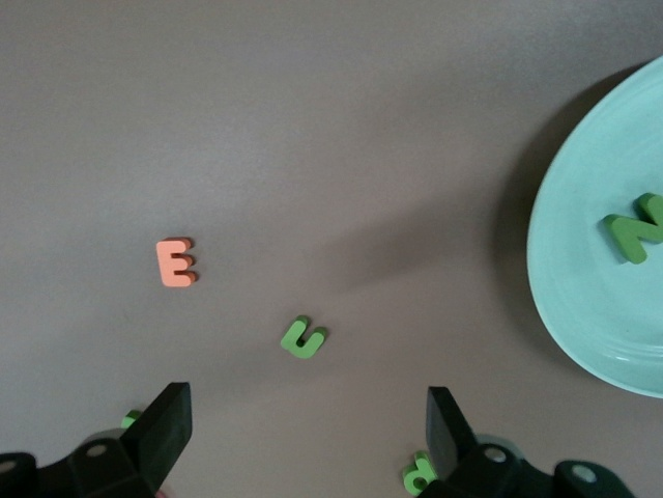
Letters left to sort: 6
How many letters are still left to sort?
6 letters
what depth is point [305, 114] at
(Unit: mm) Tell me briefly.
I'd estimate 234 millimeters.
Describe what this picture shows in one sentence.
A robot gripper's two black fingers hover over a grey surface with a few colourful toy letters scattered on it and a turquoise plate on the right.
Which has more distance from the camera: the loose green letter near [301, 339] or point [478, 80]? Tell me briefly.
That would be the loose green letter near [301, 339].
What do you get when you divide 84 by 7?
Dividing 84 by 7 gives 12.
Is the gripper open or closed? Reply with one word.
Open
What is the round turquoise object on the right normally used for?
Serving or holding food
